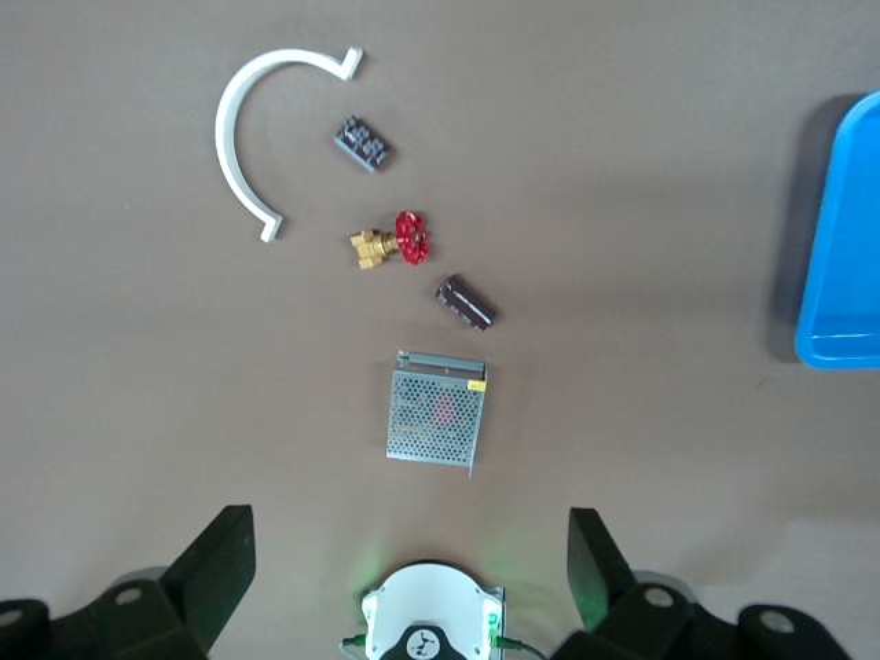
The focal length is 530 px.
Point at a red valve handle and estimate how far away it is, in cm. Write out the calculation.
Location: (410, 226)
Endpoints: (412, 212), (412, 263)
Size in the image = 263 - 212 = 51 px
Actual size ≈ 4.9 cm
Depth = focal length × actual size / size in the image = 530 × 4.9 / 51 = 50.9 cm
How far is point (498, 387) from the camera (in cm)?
60.4
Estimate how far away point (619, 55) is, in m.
0.475
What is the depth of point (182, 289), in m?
0.579
